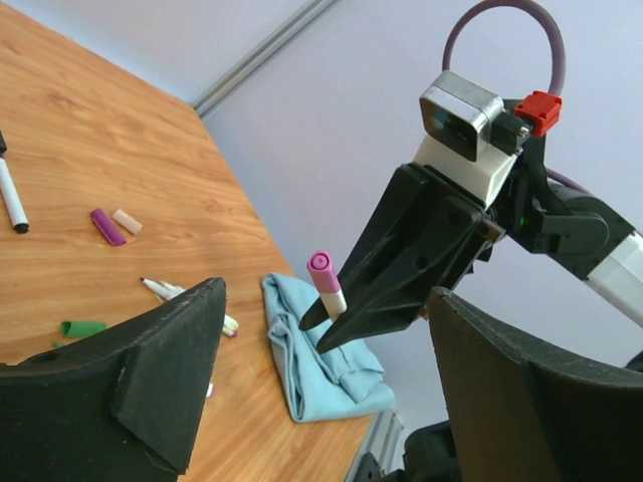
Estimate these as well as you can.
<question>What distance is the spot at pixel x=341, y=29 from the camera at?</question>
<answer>About 79.8 centimeters</answer>
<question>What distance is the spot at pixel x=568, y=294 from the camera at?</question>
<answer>About 68.5 centimeters</answer>
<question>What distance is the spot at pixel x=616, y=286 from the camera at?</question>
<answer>About 32.7 centimeters</answer>
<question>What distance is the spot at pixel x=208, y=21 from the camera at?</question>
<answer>About 69.9 centimeters</answer>
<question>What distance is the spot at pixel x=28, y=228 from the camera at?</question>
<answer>About 31.6 centimeters</answer>
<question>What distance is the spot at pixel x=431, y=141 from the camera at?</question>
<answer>About 26.0 centimeters</answer>
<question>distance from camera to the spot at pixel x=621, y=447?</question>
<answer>About 5.5 centimeters</answer>
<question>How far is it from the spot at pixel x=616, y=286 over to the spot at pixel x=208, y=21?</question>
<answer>About 73.4 centimeters</answer>
